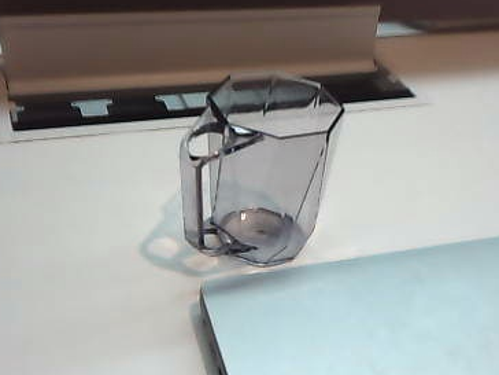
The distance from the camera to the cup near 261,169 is 355 mm.
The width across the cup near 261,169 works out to 90 mm.
